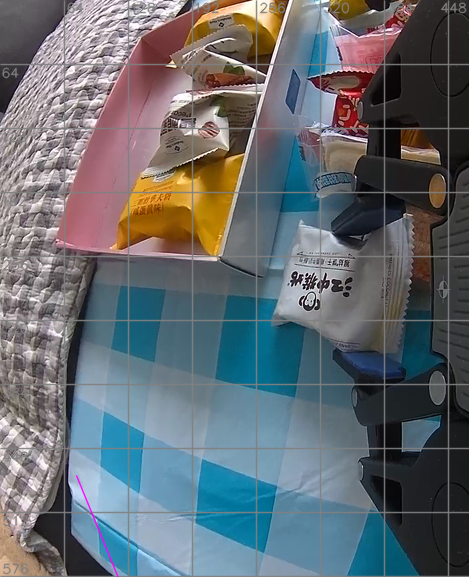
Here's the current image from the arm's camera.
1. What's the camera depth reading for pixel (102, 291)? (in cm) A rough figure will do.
Maybe 30 centimeters.
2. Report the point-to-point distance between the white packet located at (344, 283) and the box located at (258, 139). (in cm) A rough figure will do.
roughly 9 centimeters
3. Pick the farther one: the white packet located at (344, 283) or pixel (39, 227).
Probably pixel (39, 227).
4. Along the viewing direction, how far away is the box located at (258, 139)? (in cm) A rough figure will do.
Its depth is about 17 centimeters.
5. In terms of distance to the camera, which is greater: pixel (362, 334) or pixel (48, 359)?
The more distant is pixel (48, 359).
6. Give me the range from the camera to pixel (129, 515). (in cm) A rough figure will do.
Maybe 23 centimeters.
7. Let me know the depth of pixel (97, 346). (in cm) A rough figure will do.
Pixel (97, 346) sits about 29 centimeters away.
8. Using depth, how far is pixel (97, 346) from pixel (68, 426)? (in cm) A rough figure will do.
Roughly 10 centimeters.
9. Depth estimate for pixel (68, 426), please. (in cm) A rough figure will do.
30 centimeters, roughly.
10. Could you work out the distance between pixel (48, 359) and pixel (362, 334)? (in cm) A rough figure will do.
About 29 centimeters apart.
